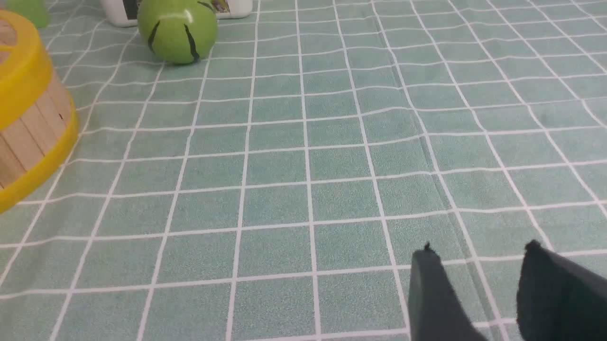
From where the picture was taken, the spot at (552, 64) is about 41.9 cm away.
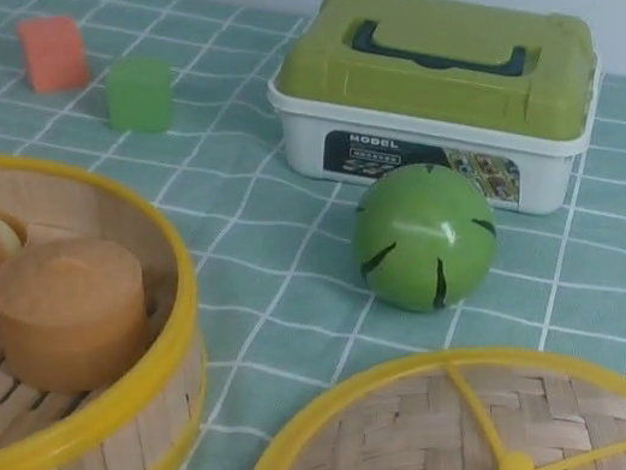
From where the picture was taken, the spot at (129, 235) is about 55.2 cm away.
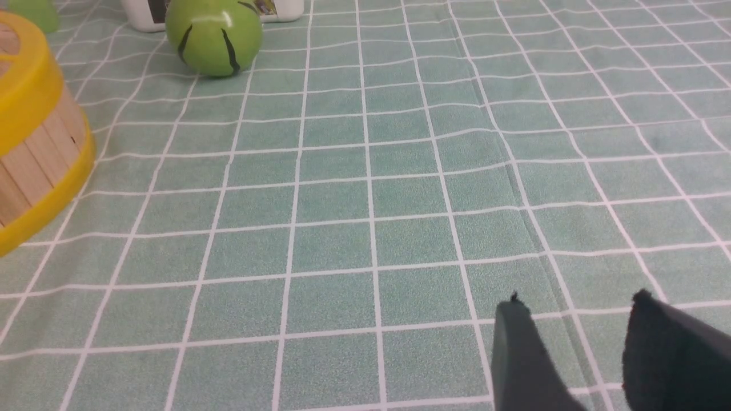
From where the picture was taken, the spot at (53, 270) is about 29.7 cm away.
